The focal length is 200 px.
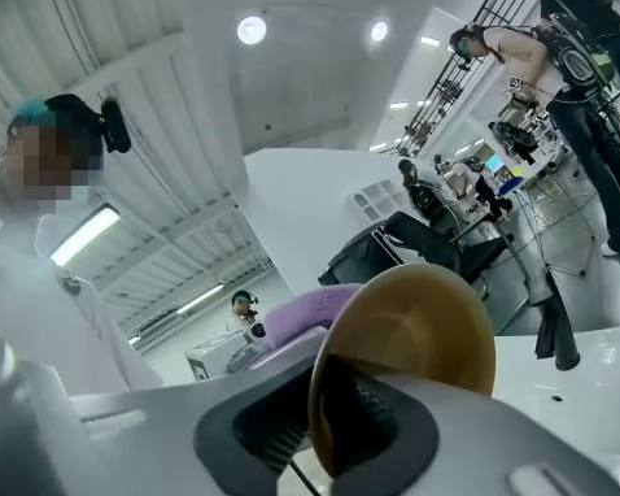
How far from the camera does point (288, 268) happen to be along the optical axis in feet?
6.091

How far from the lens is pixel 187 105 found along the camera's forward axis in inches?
51.84

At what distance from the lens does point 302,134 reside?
6.051m

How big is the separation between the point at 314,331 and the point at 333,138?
7887mm

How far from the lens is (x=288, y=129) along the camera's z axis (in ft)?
18.162

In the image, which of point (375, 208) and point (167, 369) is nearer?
point (375, 208)

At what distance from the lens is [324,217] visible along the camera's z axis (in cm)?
292.6

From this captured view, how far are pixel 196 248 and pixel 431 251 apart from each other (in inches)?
130.66

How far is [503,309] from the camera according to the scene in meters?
0.939

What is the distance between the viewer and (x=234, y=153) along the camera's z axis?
177.3 centimetres

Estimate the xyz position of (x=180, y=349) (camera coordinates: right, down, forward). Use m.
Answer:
(-3.650, 2.774, 4.572)

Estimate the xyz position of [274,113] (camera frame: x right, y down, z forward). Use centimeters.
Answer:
(-99.1, -362.6, 477.2)

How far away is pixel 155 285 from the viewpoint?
10.124 ft

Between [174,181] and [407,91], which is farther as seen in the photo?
[407,91]

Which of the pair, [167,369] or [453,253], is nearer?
[453,253]

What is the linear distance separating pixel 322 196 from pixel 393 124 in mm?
6431

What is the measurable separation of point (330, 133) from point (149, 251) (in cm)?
668.4
